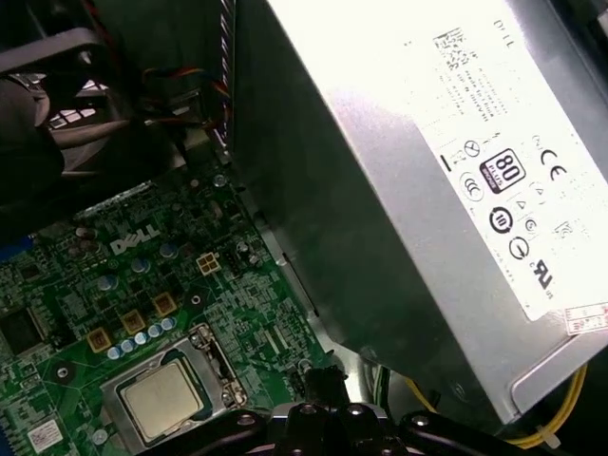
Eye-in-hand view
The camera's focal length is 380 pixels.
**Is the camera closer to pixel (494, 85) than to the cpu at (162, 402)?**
yes

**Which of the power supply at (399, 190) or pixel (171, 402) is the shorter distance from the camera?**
the power supply at (399, 190)

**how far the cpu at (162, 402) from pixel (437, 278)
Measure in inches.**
6.7 inches

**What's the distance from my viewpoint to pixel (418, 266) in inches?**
3.5 inches

